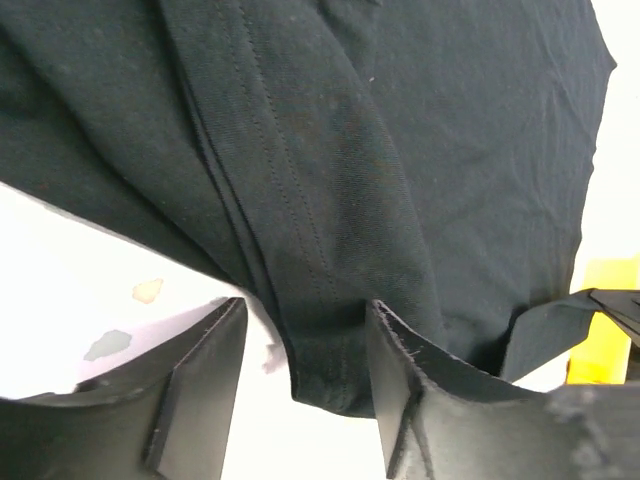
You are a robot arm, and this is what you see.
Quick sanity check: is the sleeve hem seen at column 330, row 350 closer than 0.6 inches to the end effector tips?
nope
